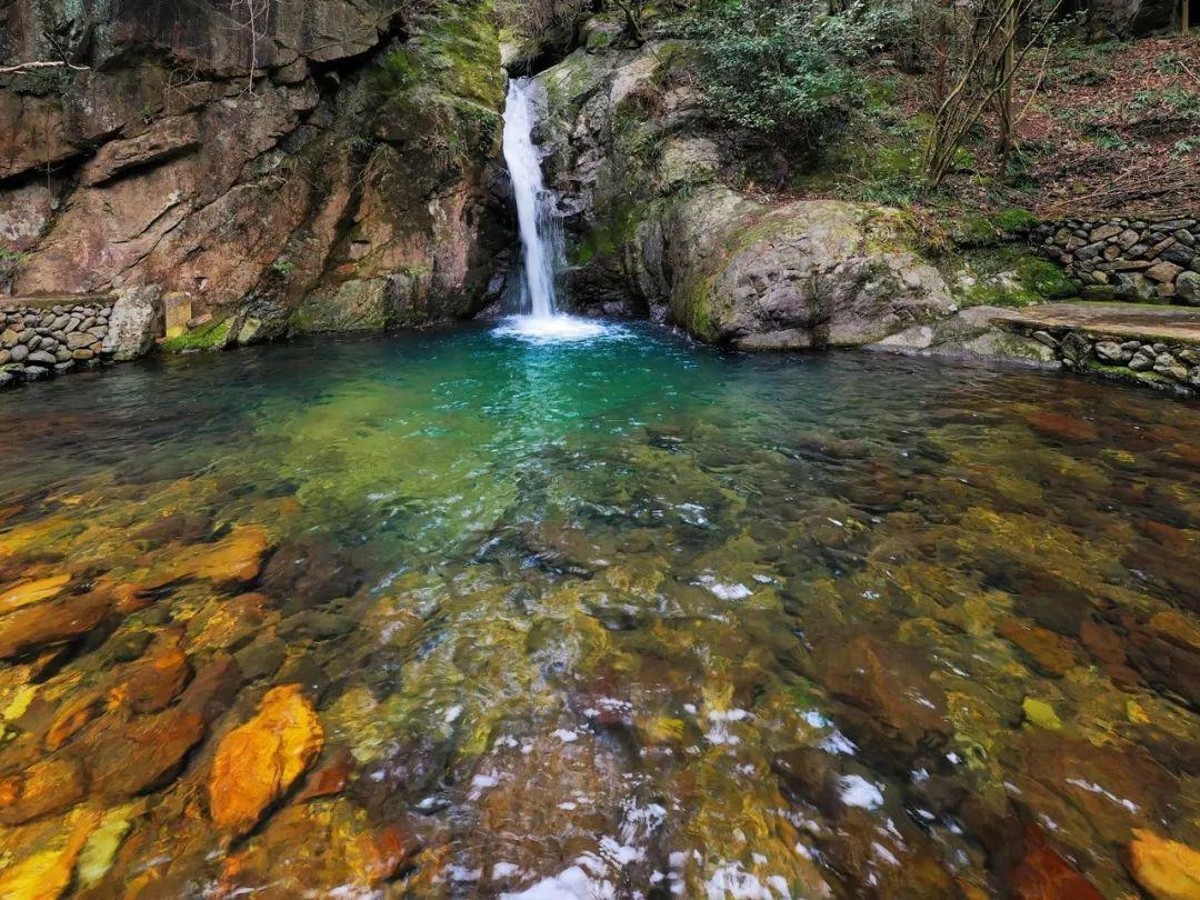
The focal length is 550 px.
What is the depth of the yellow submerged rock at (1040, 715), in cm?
221.5
